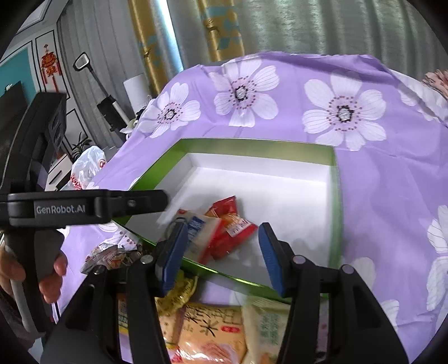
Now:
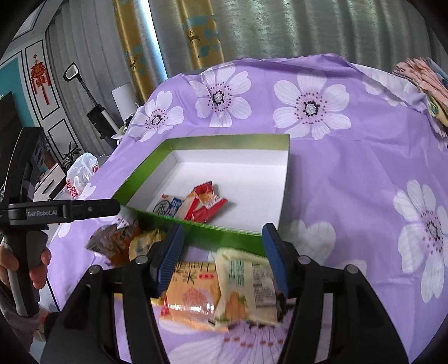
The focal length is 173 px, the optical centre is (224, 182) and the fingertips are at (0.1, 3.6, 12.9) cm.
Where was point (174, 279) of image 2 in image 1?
[190, 328]
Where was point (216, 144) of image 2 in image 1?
[241, 149]
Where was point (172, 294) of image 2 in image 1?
[187, 344]
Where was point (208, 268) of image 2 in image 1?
[233, 319]
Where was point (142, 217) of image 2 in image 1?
[146, 245]
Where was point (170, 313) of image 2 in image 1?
[183, 361]
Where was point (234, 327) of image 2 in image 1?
out of view
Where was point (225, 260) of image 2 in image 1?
[256, 313]
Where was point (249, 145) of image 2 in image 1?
[284, 155]
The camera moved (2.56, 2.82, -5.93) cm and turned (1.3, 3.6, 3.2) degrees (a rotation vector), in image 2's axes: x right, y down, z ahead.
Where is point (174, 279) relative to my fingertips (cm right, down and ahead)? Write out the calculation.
Same point in image 1: (190, 328)
Lens distortion: too large to triangulate
Depth ~ 16.9 cm
Right of the camera ~ -5.7 cm
Down from the camera ~ 11.1 cm
From the fingertips = (right, down, depth) - fingertips = (-5.7, 11.1, 16.9) - (0.1, 3.6, 12.9) = (-5.8, 7.5, 4.0) cm
Between the fingers? no
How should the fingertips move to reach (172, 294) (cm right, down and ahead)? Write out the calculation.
Same point in image 1: (187, 344)
Lens distortion: too large to triangulate
Depth ~ 15.4 cm
Right of the camera ~ -5.7 cm
Down from the camera ~ 12.2 cm
From the fingertips = (right, down, depth) - fingertips = (-5.7, 12.2, 15.4) - (0.1, 3.6, 12.9) = (-5.8, 8.6, 2.5) cm
Between the fingers? no
